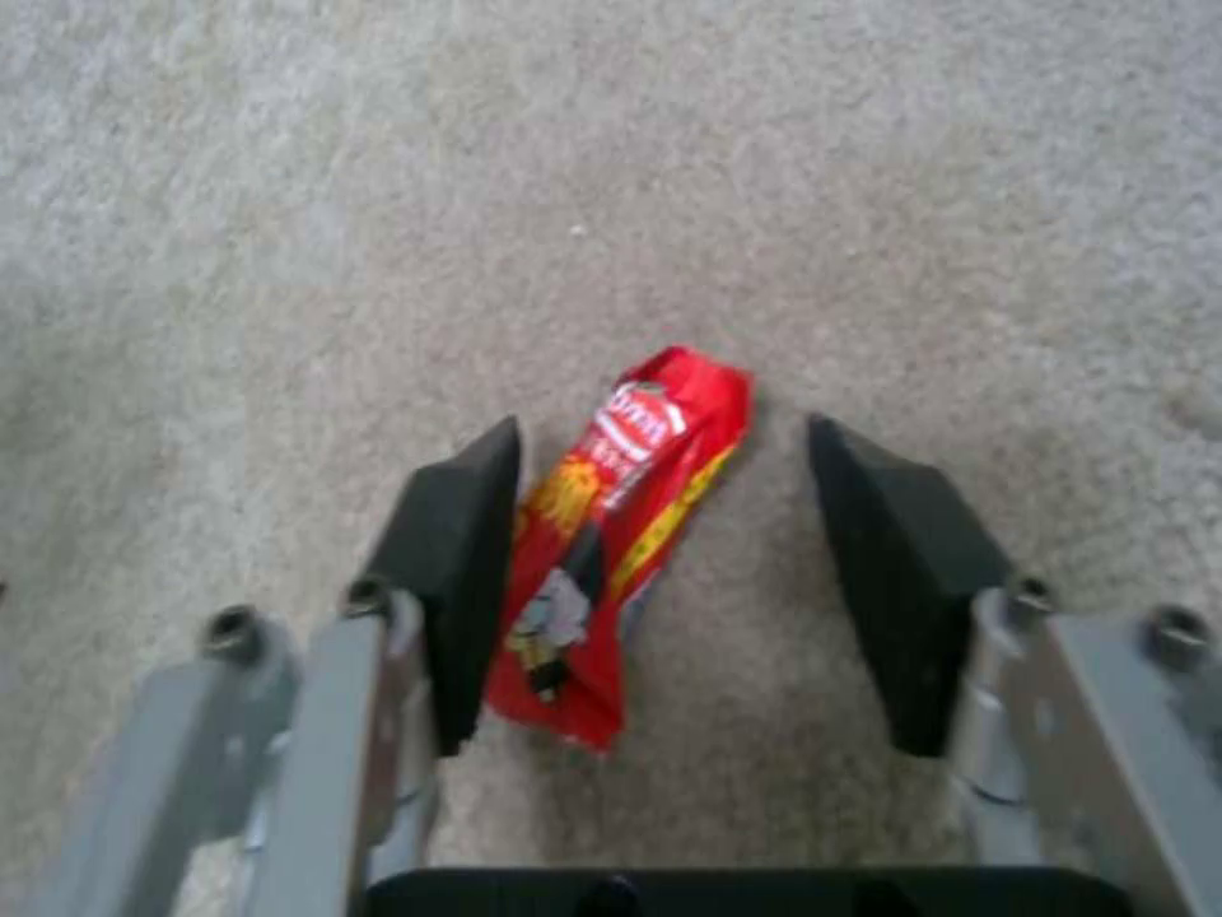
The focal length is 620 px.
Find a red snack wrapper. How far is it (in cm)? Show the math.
Location: (596, 533)
Opposite edges: (524, 502), (665, 561)
Size in pixels = sqrt((665 - 524)**2 + (561 - 502)**2) = 153 px
True size ~ 3.0 cm
Depth = focal length * true size / size in pixels = 620 * 3.0 / 153 = 12.2 cm
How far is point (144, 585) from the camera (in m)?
0.153
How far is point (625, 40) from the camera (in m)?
0.175
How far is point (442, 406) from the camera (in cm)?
15.2
